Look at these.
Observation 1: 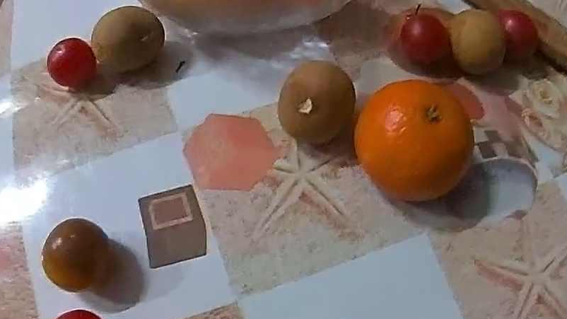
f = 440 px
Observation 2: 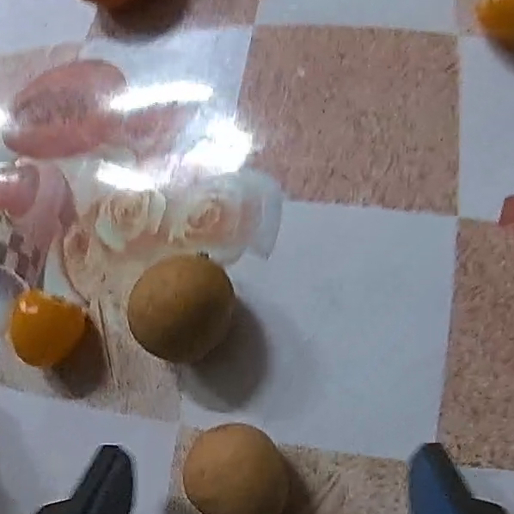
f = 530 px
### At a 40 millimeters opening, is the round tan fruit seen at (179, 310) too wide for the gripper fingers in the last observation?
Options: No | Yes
No

